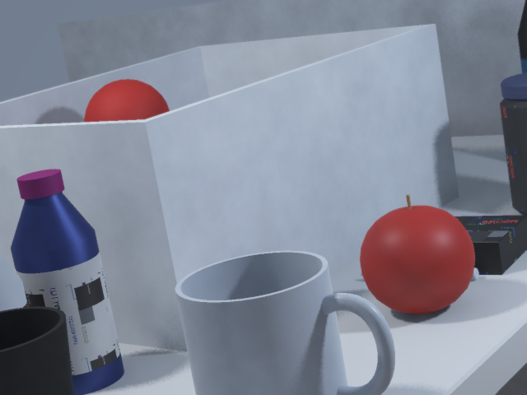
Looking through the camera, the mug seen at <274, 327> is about 63.0cm away.
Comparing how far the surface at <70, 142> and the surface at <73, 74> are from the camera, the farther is the surface at <73, 74>.
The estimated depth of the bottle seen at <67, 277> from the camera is 77.7cm.
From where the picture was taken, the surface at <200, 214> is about 84.7cm away.
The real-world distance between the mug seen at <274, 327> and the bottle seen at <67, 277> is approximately 20.1cm.
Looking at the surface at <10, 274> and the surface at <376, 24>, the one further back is the surface at <376, 24>.
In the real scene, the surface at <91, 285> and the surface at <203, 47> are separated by 53.7cm, point to point.
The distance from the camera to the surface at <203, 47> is 127.4cm.
